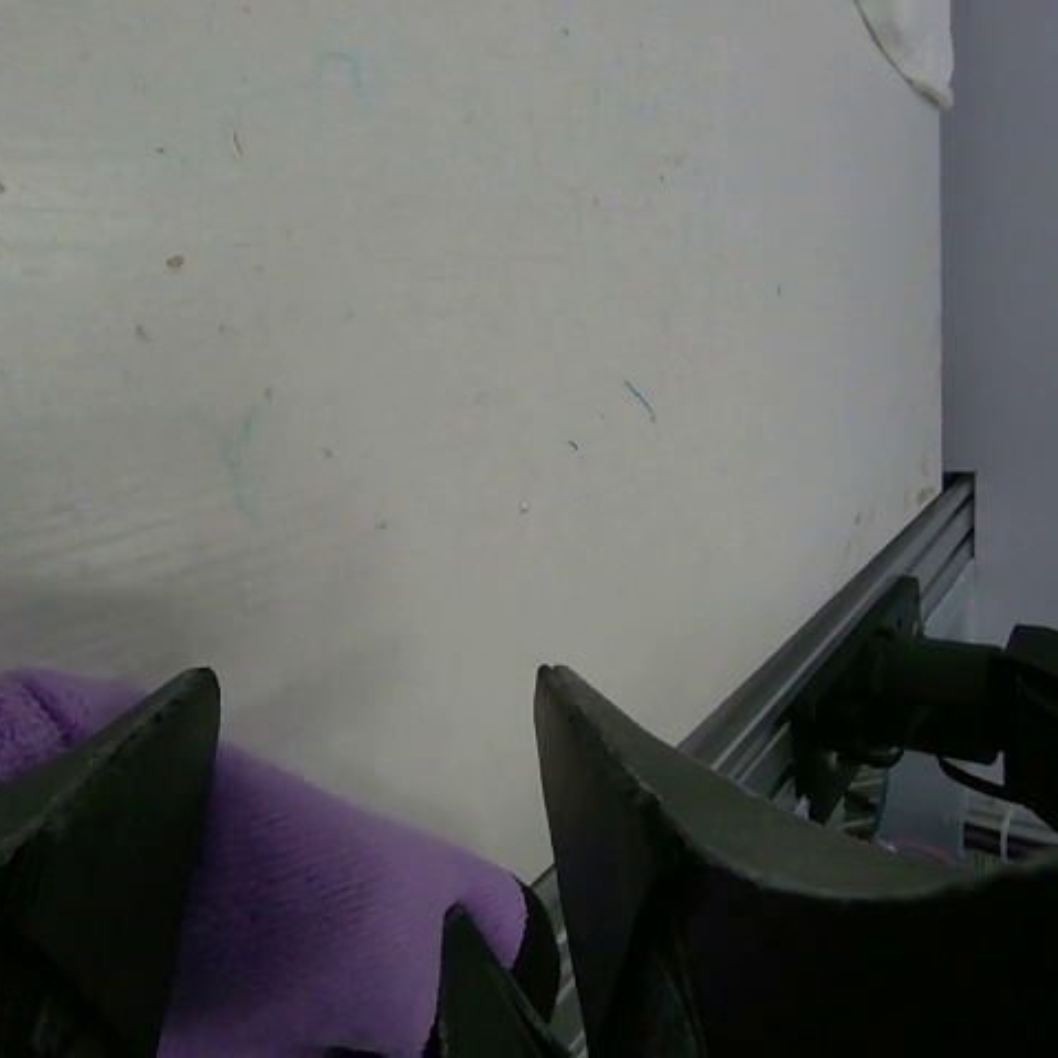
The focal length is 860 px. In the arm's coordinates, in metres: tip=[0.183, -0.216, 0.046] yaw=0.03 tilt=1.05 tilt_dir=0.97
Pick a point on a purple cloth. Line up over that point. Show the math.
Purple cloth: pixel (318, 898)
Going straight down, the gripper lands at: (238, 645)
Gap right in the image ≈ -0.010 m (measured parallel to the ground, though from here the point appears right of the landing spot)
Gap up in the image ≈ -0.037 m
Image right, in the arm's axes = (cos(yaw), sin(yaw)) = (cos(0.03), sin(0.03)) = (1.000, 0.030)
Image up, in the arm's axes = (-sin(yaw), cos(yaw)) = (-0.030, 1.000)
Move = gap right * image right + gap up * image up = -0.010 * (1.000, 0.030) + (-0.037) * (-0.030, 1.000) = (-0.009, -0.037) m
Target = tip + move = (0.183, -0.216) + (-0.009, -0.037) = (0.174, -0.253) m
Length of the move = sqrt((-0.009)^2 + (-0.037)^2) = 0.038 m
Lined up before moving (within 0.02 m)? 0.038 >= 0.02, so no
